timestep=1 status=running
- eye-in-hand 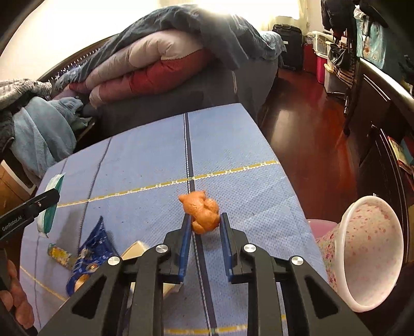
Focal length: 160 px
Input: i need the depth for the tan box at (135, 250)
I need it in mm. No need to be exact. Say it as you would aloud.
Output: one hundred sixteen millimetres
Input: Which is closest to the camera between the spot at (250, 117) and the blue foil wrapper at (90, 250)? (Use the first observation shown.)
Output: the blue foil wrapper at (90, 250)
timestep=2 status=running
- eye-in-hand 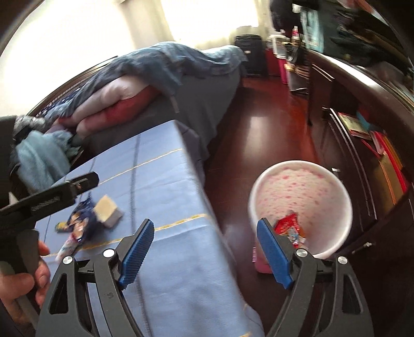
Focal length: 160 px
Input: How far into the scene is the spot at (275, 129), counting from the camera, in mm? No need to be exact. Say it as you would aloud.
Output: one thousand one hundred millimetres
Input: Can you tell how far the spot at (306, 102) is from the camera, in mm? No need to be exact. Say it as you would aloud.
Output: one thousand two hundred ninety-five millimetres
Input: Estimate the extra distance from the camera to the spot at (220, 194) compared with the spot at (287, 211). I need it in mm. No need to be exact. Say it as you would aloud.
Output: four hundred five millimetres
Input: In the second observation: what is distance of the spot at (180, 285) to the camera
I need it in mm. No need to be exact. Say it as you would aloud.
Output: one hundred forty-three millimetres
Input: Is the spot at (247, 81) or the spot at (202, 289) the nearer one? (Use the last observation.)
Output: the spot at (202, 289)
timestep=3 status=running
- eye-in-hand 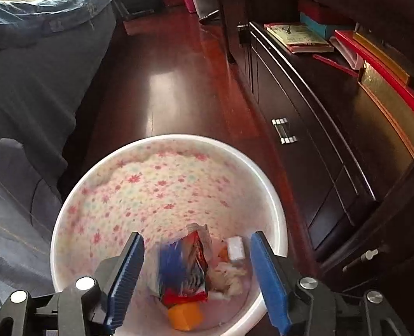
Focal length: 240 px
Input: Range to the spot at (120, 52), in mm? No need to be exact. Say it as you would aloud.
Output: one thousand four hundred ninety-seven millimetres
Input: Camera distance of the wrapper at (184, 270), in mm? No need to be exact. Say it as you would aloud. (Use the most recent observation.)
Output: three hundred twenty-seven millimetres
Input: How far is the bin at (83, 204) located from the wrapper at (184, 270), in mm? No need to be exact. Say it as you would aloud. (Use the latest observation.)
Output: one hundred seventy-eight millimetres
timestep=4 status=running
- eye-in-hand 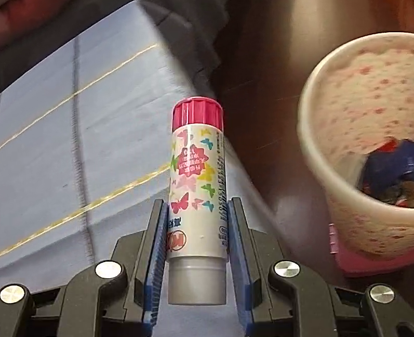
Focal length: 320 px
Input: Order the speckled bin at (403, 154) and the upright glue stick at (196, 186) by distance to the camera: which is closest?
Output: the upright glue stick
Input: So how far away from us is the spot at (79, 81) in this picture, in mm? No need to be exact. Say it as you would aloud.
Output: three hundred thirty-eight millimetres
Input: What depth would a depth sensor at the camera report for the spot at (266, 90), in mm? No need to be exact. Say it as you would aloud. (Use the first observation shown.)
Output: eight hundred seventy-five millimetres
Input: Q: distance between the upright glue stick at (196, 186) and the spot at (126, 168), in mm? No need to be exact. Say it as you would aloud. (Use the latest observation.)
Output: one hundred thirty-two millimetres
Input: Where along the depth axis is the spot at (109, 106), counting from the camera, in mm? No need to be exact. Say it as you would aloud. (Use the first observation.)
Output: four hundred ninety millimetres
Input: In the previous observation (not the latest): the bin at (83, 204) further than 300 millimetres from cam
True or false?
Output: false
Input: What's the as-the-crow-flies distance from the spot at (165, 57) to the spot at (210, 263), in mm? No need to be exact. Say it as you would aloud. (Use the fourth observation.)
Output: two hundred forty-two millimetres
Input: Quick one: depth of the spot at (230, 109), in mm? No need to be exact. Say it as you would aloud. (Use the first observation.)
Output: two hundred fifty-eight millimetres
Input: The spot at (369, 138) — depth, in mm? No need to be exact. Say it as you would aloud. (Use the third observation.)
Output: two hundred ninety-five millimetres
